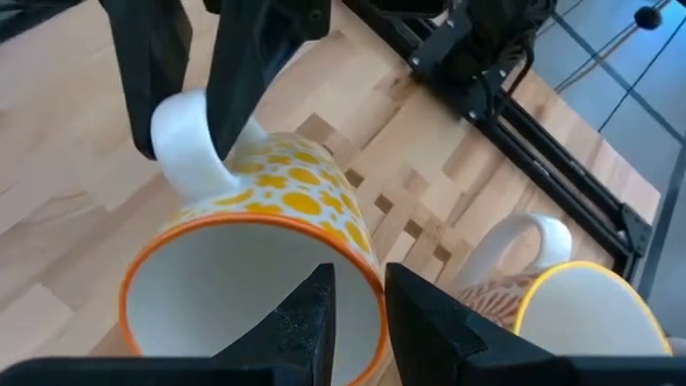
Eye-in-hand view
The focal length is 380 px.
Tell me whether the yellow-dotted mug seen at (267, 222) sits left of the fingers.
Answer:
yes
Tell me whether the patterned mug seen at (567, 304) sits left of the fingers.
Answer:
no
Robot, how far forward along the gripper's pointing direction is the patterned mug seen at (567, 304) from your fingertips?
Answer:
45 millimeters
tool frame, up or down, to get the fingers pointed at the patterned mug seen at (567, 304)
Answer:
down
